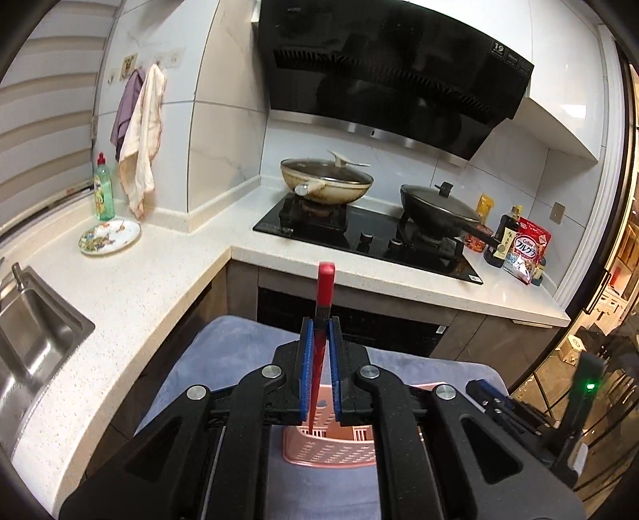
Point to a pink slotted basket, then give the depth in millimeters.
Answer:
(332, 452), 213 millimeters

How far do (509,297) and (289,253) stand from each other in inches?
29.47

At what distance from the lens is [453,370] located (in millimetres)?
449

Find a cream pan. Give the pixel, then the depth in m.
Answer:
(326, 186), 0.696 m

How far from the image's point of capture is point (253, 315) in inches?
29.33

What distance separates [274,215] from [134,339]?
0.590 meters

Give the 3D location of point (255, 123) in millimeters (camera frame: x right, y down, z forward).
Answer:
(-262, -548, 857)

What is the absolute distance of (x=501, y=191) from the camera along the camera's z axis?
969 millimetres

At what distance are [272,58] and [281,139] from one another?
1.330 ft

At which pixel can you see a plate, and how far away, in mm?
(110, 236), 495 mm

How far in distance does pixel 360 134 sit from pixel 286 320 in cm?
77.8

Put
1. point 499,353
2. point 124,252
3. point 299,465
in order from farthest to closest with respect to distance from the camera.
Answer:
1. point 499,353
2. point 124,252
3. point 299,465

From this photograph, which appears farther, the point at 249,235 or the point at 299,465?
the point at 249,235

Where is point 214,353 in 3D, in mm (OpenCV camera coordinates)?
(-188, 166, 386)

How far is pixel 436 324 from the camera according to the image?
672mm

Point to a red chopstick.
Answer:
[322, 296]

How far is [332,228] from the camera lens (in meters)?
0.803

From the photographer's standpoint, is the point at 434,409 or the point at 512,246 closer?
the point at 434,409

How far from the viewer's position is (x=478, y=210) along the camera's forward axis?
1.011m

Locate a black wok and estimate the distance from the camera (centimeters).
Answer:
(439, 208), 68.5 centimeters

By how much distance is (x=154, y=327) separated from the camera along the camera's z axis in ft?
1.087

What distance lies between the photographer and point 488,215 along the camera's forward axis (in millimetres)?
1040

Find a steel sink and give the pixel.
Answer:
(36, 340)
